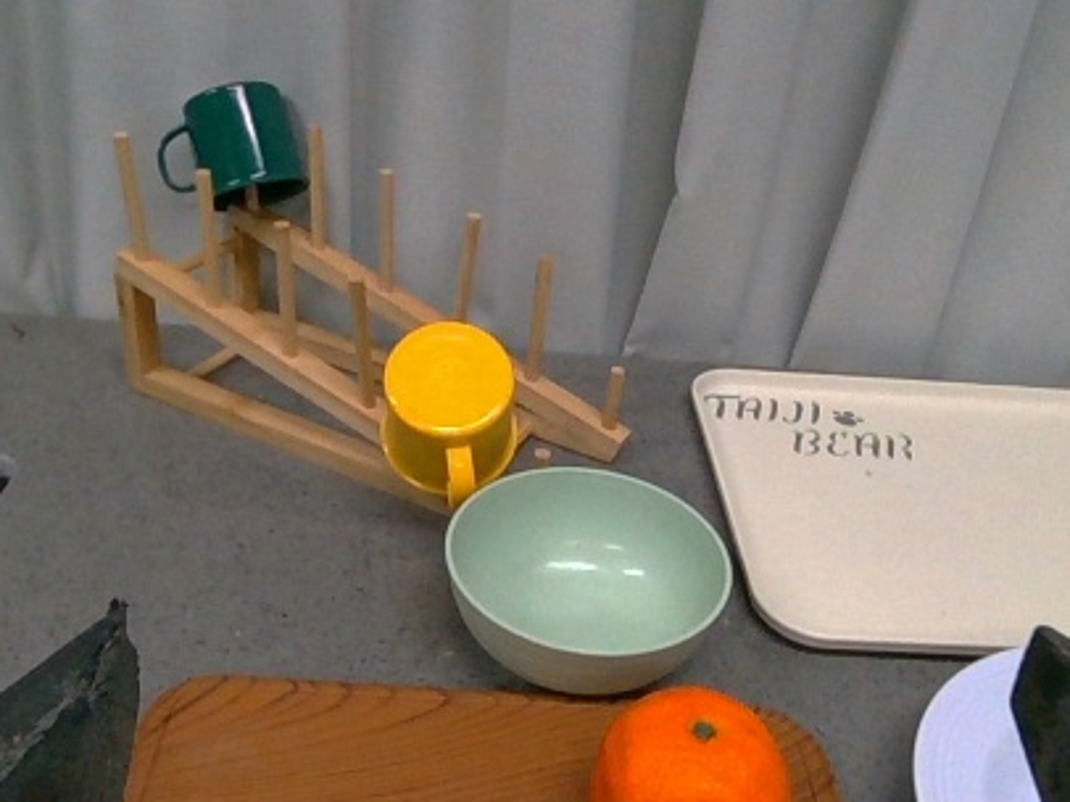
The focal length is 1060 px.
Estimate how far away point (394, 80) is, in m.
0.705
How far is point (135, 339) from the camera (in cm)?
69.7
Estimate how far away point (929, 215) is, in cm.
71.5
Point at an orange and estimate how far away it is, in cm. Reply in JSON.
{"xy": [691, 798], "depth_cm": 36.7}
